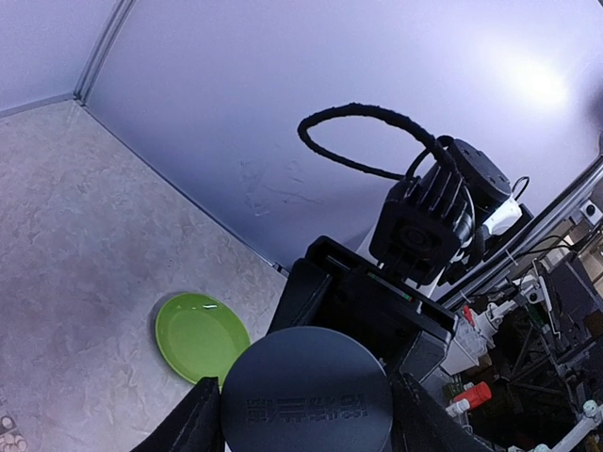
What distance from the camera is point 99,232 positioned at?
17.58 inches

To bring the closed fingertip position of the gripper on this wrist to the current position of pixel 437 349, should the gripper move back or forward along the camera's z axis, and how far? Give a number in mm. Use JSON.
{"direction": "forward", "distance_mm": 58}

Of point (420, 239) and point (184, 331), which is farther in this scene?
point (184, 331)

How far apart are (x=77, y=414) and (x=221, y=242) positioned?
0.42 meters

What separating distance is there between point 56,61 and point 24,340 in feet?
1.85

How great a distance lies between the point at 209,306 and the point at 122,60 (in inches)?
23.12

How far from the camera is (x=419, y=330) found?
0.16 metres

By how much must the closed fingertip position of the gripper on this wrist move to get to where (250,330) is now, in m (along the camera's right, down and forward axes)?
(-0.088, 0.121, 0.432)

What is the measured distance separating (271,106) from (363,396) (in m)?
0.62

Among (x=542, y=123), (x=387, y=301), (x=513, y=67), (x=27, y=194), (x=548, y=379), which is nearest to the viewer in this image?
(x=387, y=301)

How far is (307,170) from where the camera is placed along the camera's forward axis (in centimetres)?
67.5

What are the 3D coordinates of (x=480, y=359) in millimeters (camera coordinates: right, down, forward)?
(517, 385, 818)

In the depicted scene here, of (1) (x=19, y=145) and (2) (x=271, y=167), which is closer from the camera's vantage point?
(1) (x=19, y=145)

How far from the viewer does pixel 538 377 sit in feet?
9.02

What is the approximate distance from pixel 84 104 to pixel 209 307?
1.957 feet

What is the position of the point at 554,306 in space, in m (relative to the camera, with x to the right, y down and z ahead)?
(0.540, 0.172, 0.558)

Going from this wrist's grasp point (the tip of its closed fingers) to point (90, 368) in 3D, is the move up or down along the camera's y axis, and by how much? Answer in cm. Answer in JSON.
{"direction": "down", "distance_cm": 11.5}

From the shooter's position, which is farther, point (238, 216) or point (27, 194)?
point (238, 216)

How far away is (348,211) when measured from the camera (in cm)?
70.0

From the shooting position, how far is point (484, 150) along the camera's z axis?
58.9cm

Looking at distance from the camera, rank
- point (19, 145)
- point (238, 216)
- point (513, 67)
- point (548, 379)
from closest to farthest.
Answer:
point (19, 145), point (513, 67), point (238, 216), point (548, 379)

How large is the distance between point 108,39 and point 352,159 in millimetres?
617

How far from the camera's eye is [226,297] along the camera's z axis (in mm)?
544

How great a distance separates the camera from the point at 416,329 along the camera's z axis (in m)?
0.16

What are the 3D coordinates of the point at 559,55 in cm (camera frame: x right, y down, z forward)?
(51.7, -34.6, 46.7)

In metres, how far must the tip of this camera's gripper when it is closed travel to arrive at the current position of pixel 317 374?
0.01

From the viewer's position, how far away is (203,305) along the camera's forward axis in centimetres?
48.2
